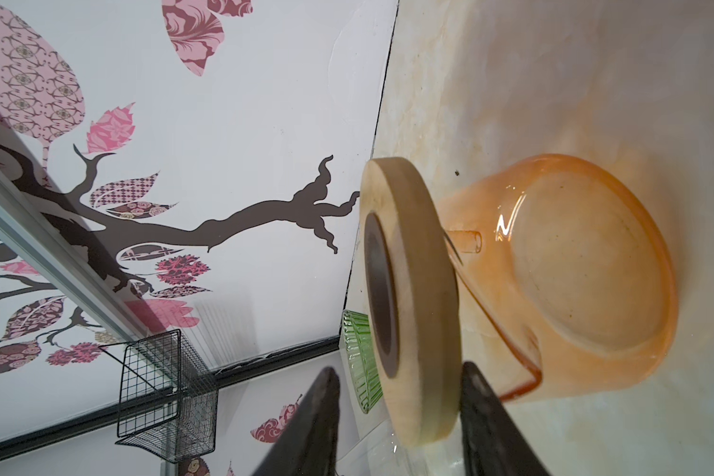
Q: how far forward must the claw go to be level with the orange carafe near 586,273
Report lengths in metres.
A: 0.063m
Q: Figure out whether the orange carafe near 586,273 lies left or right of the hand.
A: Right
